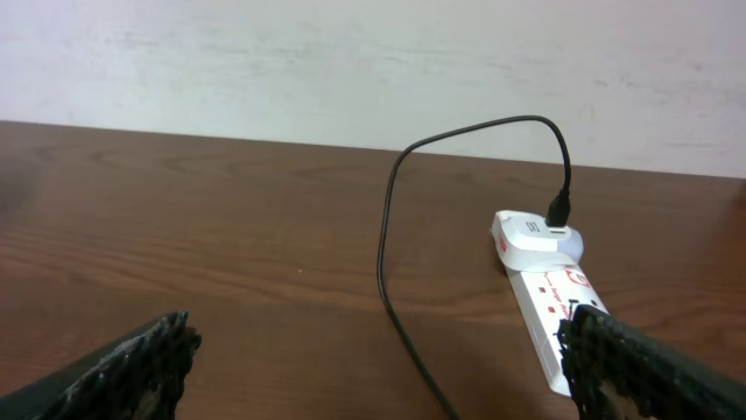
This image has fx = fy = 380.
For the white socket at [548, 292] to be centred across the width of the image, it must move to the left.
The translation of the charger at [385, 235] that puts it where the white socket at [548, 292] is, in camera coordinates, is 13.4 centimeters right, 4.2 centimeters down and 9.2 centimeters back.
